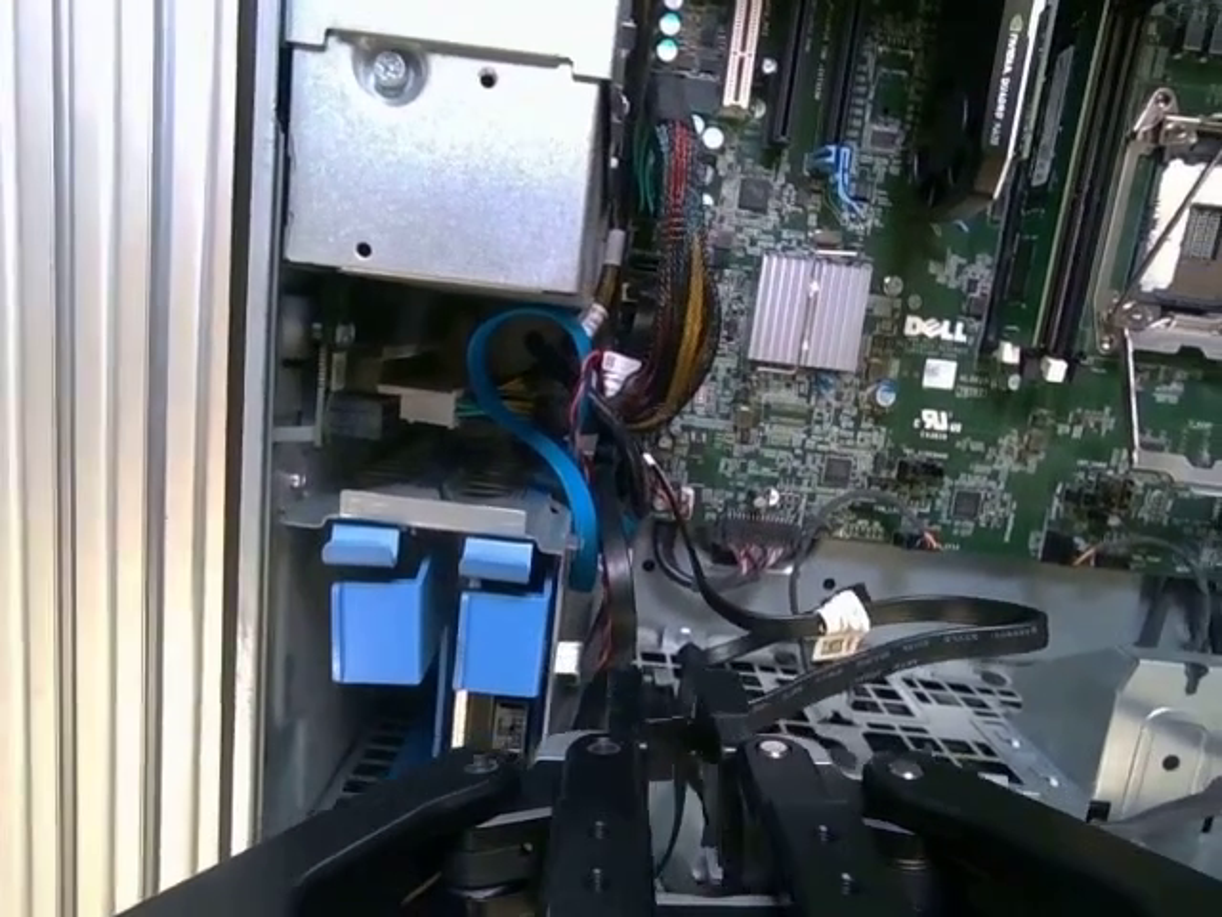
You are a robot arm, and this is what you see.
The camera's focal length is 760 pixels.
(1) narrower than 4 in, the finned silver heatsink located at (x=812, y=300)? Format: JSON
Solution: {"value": true}
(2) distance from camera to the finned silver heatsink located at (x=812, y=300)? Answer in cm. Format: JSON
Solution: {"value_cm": 29.3}
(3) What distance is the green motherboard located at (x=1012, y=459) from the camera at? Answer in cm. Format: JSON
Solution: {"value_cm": 31.6}
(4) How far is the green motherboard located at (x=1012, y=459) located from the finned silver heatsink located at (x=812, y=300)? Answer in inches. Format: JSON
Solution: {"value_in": 4.4}
